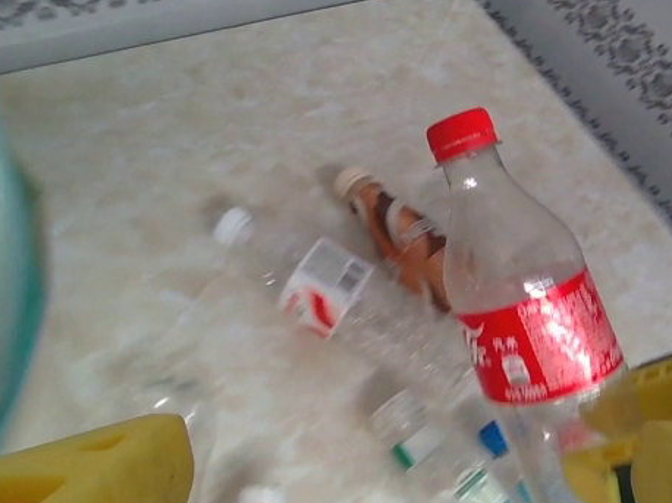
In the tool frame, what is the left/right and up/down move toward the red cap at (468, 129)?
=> 0.024 meters to the right and 0.004 meters up
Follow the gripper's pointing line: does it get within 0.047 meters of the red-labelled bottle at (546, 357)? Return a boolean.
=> false
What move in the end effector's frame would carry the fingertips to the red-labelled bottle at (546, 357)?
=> 0.056 meters to the right, 0.079 meters down and 0.125 meters forward
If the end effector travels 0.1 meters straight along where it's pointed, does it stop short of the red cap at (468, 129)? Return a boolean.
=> true
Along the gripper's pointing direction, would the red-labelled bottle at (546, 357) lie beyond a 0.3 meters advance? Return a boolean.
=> false
